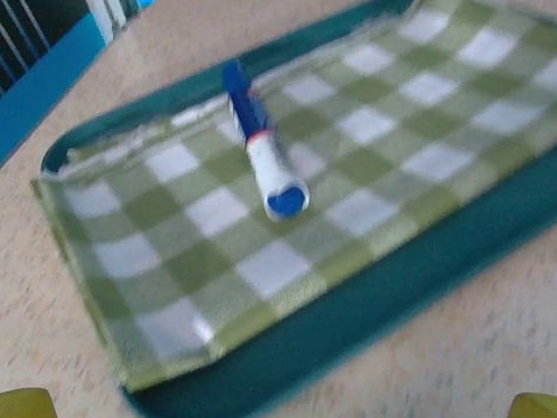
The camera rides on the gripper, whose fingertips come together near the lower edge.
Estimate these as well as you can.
(1) How far in front of the end effector tip, along its axis, is the blue-and-white pen at (262, 146), in mm? Leave out the unit.
Solution: 154
(2) How far forward must the end effector still travel before its fingertips draw even with the teal tray at (388, 310), in mm? Leave out the unit.
Solution: 83
(3) Sideways adjustment for the teal tray at (388, 310), in mm?
Solution: right 43
(4) am I lined up on the blue-and-white pen at (262, 146) to within 31 mm
Yes or no?
Solution: Yes.
